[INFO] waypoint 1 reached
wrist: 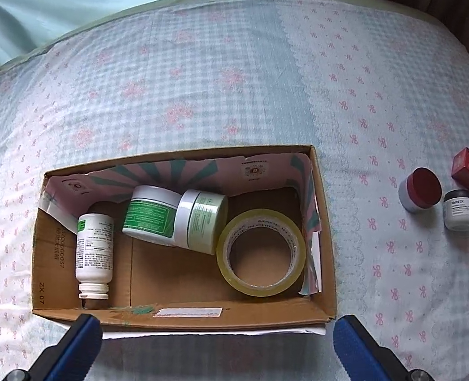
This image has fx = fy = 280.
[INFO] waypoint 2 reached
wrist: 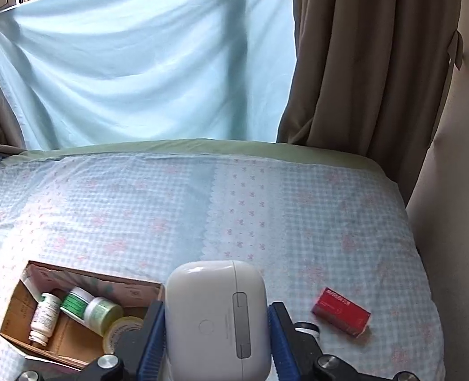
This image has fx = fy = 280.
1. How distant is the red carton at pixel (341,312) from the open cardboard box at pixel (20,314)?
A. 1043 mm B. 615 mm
B
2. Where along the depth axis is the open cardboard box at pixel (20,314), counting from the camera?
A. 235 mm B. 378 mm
B
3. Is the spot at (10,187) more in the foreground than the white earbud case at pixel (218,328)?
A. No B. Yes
A
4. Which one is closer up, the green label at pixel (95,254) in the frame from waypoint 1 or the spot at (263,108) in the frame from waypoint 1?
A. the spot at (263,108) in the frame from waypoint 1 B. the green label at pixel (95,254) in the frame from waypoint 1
B
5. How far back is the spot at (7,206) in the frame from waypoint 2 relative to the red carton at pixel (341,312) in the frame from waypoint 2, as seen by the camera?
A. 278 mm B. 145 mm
A
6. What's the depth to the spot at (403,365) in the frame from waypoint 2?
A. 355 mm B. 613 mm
A
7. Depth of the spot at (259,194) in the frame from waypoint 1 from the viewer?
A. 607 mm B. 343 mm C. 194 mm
B
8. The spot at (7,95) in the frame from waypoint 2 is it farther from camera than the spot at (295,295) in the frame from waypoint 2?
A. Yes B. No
A
